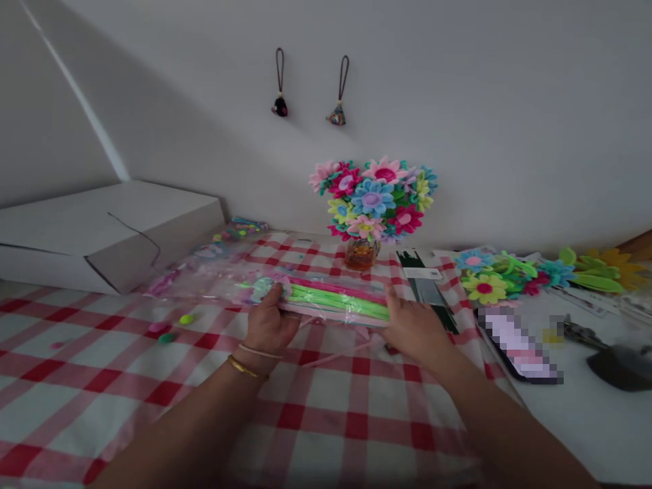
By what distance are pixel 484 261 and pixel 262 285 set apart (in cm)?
45.6

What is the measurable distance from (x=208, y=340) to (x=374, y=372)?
27.6cm

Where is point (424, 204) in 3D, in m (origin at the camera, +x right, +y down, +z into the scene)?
(0.189, -0.101, 0.389)

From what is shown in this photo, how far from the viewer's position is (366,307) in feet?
1.004

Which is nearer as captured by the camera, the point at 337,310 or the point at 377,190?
the point at 337,310

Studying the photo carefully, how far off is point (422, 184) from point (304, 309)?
0.352 metres

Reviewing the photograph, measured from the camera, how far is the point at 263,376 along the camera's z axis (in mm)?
266

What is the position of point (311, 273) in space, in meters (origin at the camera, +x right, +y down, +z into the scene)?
(-0.033, 0.099, 0.545)

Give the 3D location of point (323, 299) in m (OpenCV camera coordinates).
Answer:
(-0.002, 0.109, 0.319)

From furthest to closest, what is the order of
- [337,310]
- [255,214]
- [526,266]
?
[255,214] → [526,266] → [337,310]

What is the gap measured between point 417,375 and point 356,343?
0.112m

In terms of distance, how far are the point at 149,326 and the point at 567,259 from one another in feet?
3.474

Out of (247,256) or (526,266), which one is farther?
(247,256)

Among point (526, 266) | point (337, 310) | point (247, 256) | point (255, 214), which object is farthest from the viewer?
point (255, 214)

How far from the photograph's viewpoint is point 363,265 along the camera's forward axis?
0.540 metres

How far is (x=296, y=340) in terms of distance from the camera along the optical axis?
376mm

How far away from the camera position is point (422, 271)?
0.582 meters

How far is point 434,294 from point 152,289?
1.902ft

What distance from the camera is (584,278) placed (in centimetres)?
52.7

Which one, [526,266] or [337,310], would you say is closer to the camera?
[337,310]

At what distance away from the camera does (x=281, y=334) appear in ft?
0.958

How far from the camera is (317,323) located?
1.346ft

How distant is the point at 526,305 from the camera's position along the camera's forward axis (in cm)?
47.3
